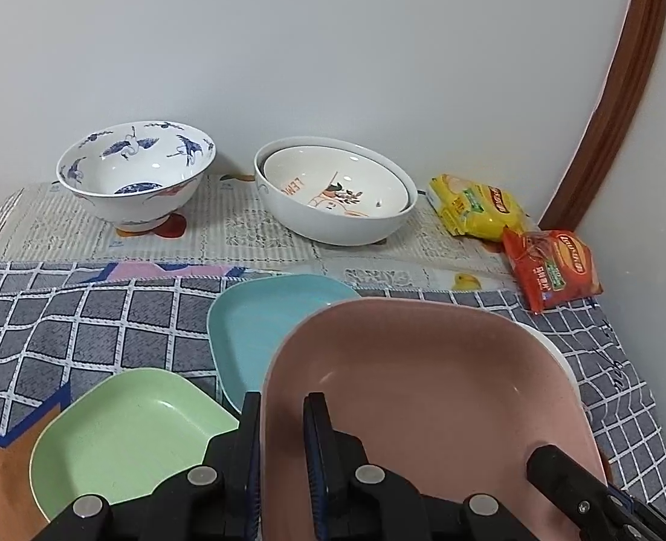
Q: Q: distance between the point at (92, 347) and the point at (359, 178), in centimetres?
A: 39.2 cm.
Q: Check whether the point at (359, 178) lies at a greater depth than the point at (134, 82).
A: Yes.
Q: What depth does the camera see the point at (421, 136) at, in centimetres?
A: 54.5 cm.
